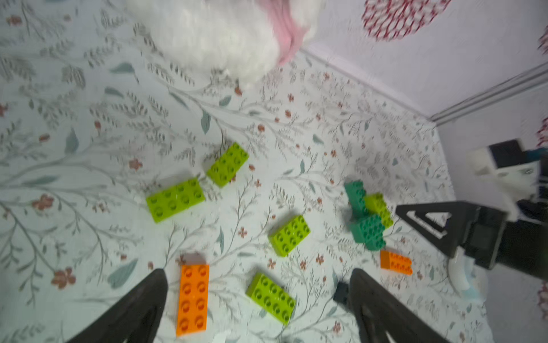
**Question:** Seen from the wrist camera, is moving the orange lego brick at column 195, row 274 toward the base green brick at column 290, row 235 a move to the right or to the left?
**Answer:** right

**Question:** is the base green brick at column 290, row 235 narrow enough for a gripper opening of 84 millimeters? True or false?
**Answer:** true

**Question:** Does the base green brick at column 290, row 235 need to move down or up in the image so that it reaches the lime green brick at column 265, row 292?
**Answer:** down

